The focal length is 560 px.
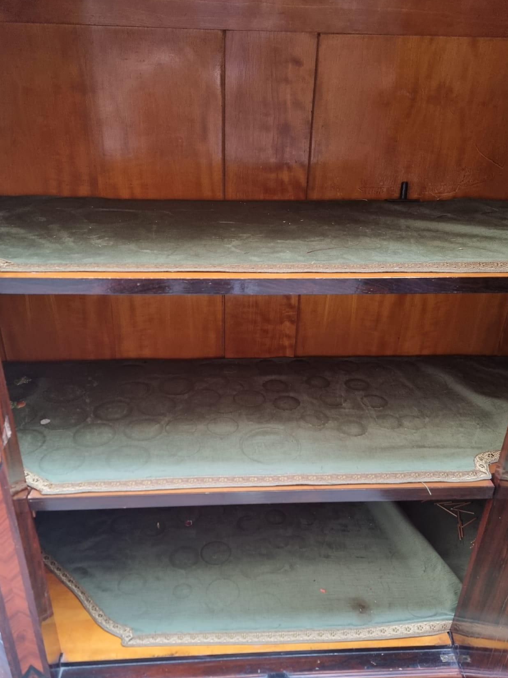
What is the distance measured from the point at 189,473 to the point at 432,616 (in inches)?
21.6

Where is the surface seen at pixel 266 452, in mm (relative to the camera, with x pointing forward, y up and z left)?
(900, -185, -21)

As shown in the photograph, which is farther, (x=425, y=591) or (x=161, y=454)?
(x=425, y=591)

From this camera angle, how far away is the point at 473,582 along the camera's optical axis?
91 cm

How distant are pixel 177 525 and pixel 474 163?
952 mm

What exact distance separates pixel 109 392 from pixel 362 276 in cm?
56

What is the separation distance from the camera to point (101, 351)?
116 centimetres

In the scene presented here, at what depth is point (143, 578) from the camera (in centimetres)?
106

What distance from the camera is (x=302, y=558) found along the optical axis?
1.12m

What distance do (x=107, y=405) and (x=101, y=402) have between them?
0.07 feet

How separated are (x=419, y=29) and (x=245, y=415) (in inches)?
28.5

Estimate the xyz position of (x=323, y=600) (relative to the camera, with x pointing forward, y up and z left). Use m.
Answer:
(1.03, -0.50, -0.13)

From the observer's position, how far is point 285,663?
37.8 inches

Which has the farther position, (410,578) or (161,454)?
(410,578)

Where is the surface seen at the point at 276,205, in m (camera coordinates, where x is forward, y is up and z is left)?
(1.02, 0.24, -0.04)

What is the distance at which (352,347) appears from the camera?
1215mm

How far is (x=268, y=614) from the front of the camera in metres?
1.00

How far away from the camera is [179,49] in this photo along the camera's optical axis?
0.96m

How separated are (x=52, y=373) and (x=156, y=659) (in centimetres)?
56

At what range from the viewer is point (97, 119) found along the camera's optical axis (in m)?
0.98
